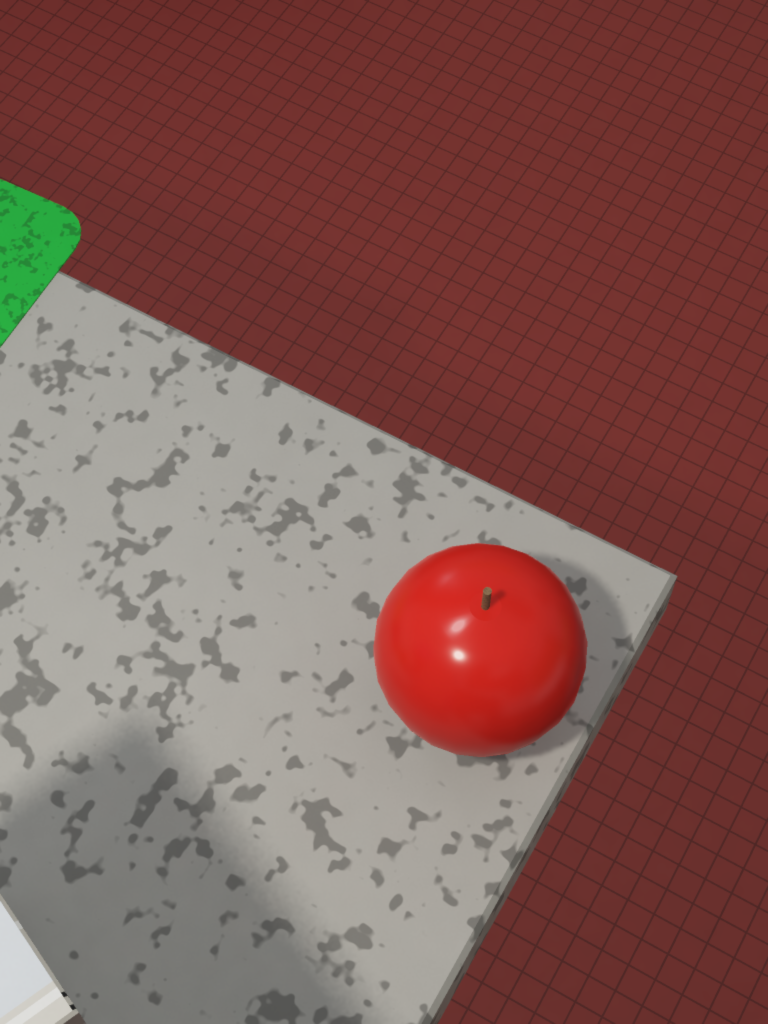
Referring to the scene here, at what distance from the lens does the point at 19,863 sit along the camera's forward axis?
523mm

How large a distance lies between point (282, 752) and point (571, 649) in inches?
3.94

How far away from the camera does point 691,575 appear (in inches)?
64.25

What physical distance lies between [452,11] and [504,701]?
5.304ft

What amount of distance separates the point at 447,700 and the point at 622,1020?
1020mm

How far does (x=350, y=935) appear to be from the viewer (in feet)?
1.682

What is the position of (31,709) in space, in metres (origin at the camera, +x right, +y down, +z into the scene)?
(-0.112, 0.063, 0.547)

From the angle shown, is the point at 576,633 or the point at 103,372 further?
the point at 103,372

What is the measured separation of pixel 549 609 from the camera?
504 mm

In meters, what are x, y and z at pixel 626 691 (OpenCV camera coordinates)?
(0.222, 0.164, 1.574)

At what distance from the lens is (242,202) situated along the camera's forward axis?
1.847m

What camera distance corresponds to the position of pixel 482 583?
503 mm

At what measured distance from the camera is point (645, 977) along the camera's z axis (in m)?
1.448

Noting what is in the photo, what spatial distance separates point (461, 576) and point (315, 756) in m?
0.081

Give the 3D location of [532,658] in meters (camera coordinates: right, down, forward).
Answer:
(0.043, 0.042, 0.497)

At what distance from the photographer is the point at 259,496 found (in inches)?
23.04

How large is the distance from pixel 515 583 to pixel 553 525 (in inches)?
3.14

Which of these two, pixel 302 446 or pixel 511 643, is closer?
pixel 511 643

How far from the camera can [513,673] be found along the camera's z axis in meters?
0.495

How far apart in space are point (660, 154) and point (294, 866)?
1485 millimetres

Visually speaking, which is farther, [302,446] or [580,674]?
[302,446]
